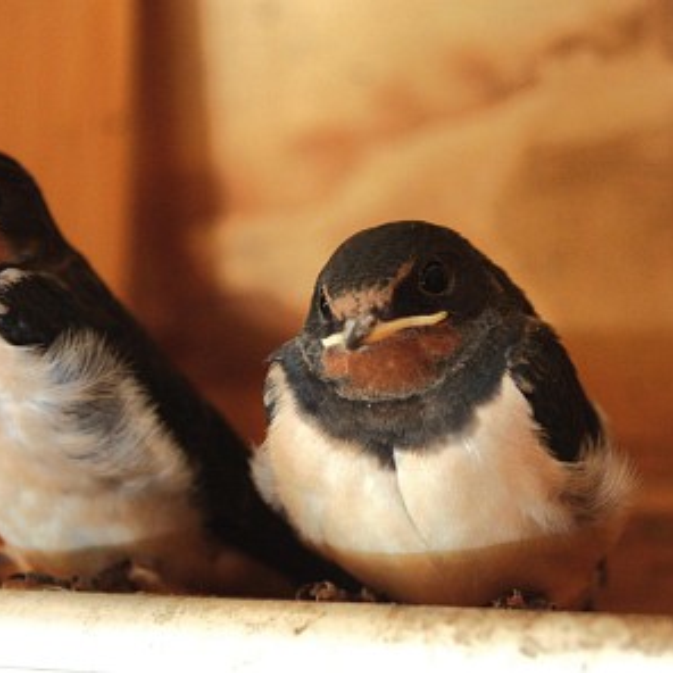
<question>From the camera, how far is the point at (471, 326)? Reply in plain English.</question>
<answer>That's 0.287 meters.</answer>
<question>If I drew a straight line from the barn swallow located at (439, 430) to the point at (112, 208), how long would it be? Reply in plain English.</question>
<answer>It comes to 0.150 meters.</answer>
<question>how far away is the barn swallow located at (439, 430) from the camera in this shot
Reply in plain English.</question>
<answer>It's roughly 0.277 meters from the lens.</answer>
